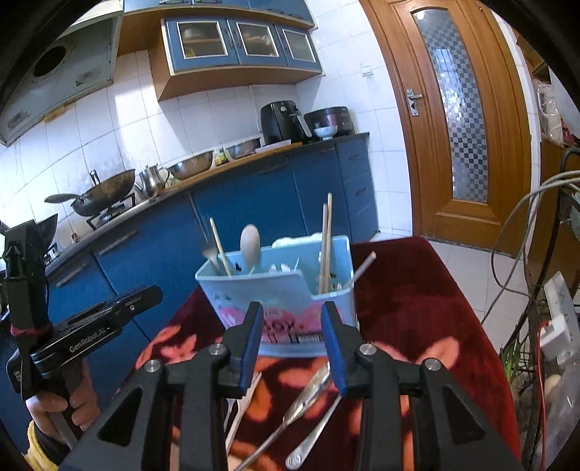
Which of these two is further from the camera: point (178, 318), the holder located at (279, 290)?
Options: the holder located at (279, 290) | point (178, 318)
point (178, 318)
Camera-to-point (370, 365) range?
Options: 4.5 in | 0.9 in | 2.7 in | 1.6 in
2.7 in
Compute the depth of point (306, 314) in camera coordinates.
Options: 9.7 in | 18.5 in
9.7 in
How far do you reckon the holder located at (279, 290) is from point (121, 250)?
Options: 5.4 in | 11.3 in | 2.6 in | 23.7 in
23.7 in
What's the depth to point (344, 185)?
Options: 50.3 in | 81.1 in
50.3 in
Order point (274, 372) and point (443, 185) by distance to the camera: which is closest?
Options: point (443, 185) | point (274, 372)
point (274, 372)
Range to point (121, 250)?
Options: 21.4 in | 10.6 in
21.4 in
